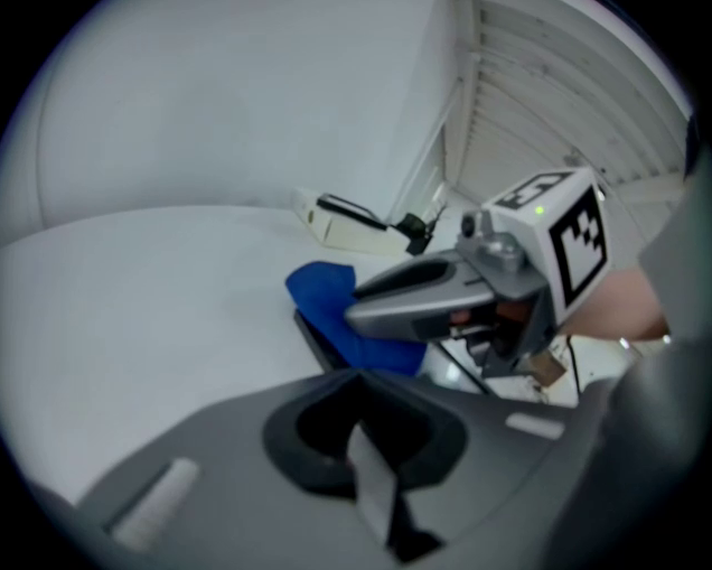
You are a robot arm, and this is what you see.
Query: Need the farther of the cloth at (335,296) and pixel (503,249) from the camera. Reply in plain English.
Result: From the camera's viewpoint, the farther of the cloth at (335,296) and pixel (503,249) is the cloth at (335,296).
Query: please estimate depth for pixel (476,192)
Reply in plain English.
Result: The camera is separated from pixel (476,192) by 338.0 cm.
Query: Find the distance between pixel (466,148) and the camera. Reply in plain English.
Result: The range from the camera to pixel (466,148) is 218.6 cm.
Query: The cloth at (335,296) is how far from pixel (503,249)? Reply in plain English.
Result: distance from pixel (503,249) to the cloth at (335,296) is roughly 12.6 cm
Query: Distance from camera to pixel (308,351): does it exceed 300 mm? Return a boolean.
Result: false
